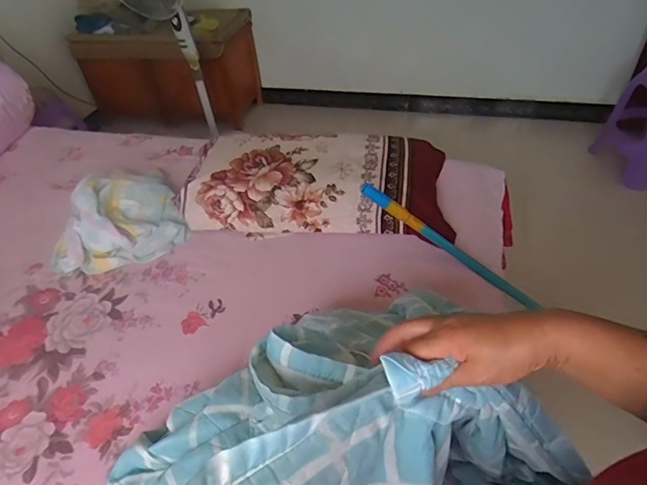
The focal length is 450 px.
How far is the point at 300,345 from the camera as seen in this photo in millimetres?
545

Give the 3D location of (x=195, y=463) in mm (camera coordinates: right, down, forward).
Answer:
(-177, 306, 620)

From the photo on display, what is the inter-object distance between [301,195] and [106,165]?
69.4cm

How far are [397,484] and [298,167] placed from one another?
82.8 cm

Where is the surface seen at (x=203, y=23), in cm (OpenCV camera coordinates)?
(-55.5, -101.2, 206.3)

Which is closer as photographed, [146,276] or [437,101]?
[146,276]

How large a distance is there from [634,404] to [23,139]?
1.70 m

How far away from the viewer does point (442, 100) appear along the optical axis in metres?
2.34

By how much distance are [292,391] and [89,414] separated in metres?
0.50

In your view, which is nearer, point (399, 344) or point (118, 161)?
point (399, 344)

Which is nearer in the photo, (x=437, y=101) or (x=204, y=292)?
(x=204, y=292)

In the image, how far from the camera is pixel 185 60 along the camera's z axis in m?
1.86

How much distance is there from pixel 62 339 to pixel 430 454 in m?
0.81

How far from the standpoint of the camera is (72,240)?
106.6cm

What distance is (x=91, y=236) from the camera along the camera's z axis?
104.6 centimetres

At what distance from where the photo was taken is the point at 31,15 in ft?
6.78

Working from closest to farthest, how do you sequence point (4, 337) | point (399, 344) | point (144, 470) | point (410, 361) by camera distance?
point (410, 361) < point (399, 344) < point (144, 470) < point (4, 337)

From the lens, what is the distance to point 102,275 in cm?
103.9

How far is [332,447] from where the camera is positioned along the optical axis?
0.34m

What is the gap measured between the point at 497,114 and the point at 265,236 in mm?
1645

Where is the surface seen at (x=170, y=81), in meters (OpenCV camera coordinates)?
(-0.701, -0.737, 2.039)

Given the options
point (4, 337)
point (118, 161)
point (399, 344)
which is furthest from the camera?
point (118, 161)

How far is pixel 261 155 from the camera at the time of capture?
1.16m
